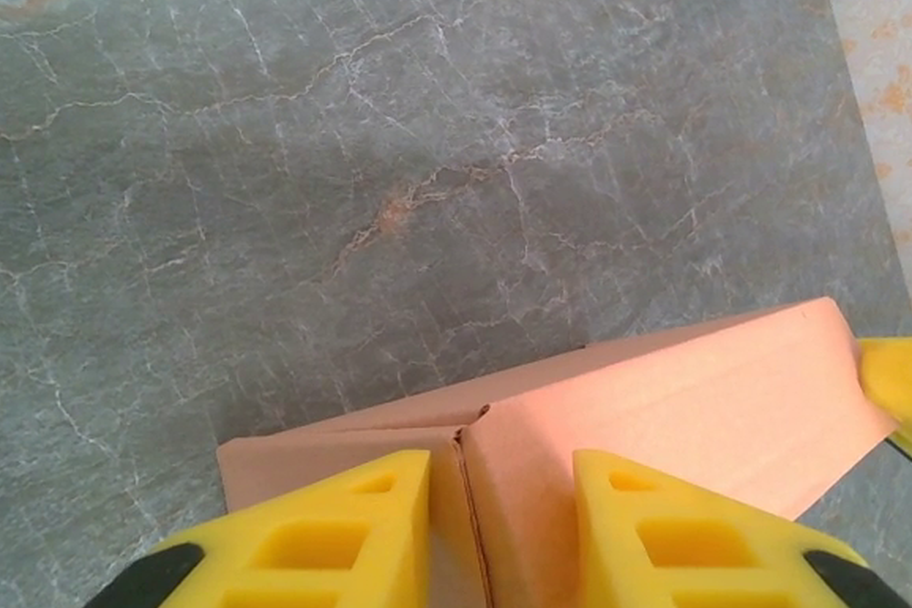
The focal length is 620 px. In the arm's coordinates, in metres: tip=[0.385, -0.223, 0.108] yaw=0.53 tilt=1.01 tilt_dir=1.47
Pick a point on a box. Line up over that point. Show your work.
Box: pixel (688, 394)
Where the gripper would land: (498, 482)
Offset right in the picture ≈ 0.046 m
Offset up in the picture ≈ 0.015 m
Picture right, in the arm's axes = (cos(yaw), sin(yaw)) = (cos(0.53), sin(0.53)) = (0.863, 0.506)
Picture up, in the arm's axes = (-sin(yaw), cos(yaw)) = (-0.506, 0.863)
Move = offset right × picture right + offset up × picture up = 0.046 × (0.863, 0.506) + 0.015 × (-0.506, 0.863) = (0.032, 0.036) m
New position = tip + move = (0.385, -0.223) + (0.032, 0.036) = (0.417, -0.187) m
Distance to move = √(0.032² + 0.036²) = 0.048 m
Lined up before the move (within 0.02 m)? 0.048 ≥ 0.02, so no
